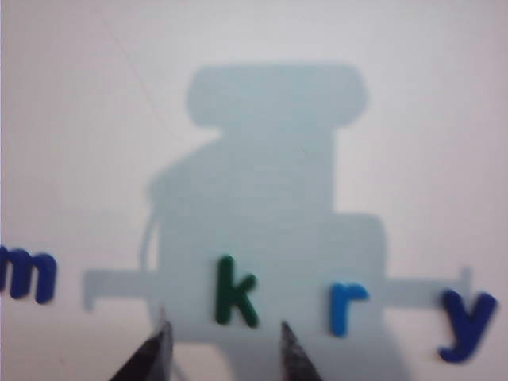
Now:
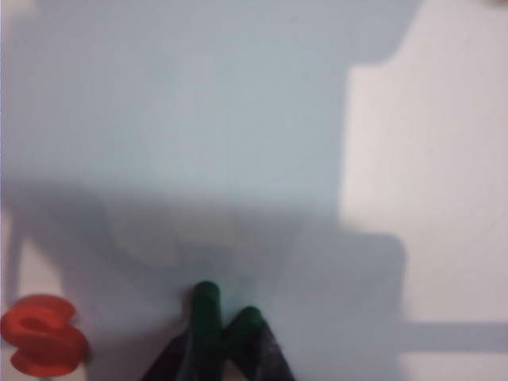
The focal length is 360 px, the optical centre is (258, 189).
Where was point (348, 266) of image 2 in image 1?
out of view
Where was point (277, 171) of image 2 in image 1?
out of view
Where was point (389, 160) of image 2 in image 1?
out of view
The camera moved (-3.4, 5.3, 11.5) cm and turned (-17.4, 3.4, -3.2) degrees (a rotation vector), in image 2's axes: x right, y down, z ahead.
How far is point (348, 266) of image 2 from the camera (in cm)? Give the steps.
In image 1: out of view, so can't triangulate
Depth ~ 9.3 cm
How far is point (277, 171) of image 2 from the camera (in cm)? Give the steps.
In image 1: out of view, so can't triangulate
Depth ~ 8.6 cm
